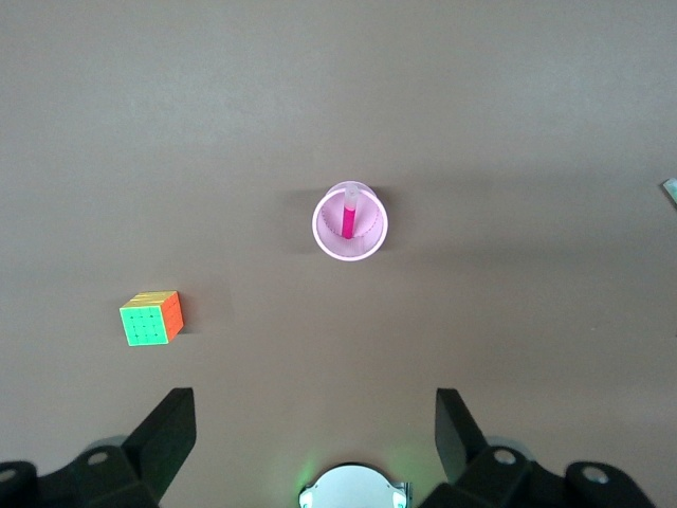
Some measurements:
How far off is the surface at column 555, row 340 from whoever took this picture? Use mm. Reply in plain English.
Depth: 637 mm.

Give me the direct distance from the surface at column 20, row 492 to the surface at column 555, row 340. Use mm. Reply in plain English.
Close to 684 mm.

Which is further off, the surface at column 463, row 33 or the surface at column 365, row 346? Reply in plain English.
The surface at column 365, row 346 is the farther one.

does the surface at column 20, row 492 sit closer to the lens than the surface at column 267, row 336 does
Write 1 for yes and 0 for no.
1

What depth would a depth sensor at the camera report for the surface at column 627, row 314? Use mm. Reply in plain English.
The surface at column 627, row 314 sits about 623 mm away.

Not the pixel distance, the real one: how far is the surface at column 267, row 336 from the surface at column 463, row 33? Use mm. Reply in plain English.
About 507 mm.

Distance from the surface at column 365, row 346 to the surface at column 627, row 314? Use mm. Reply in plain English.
I get 405 mm.

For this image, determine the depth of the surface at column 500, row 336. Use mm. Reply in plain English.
Approximately 637 mm.

